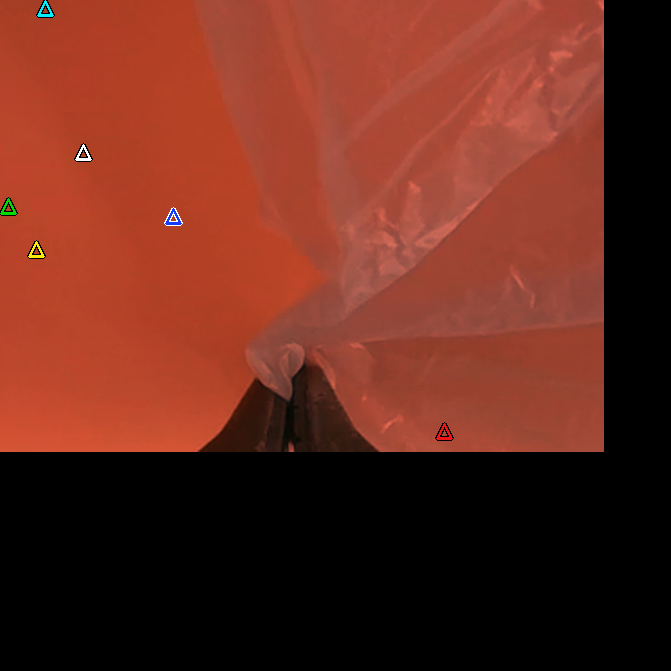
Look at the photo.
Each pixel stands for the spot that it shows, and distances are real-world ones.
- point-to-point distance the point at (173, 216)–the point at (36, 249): 4 cm.
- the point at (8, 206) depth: 19 cm.
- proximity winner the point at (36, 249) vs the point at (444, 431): The point at (444, 431).
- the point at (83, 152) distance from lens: 18 cm.
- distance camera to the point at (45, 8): 17 cm.
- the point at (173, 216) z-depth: 18 cm.
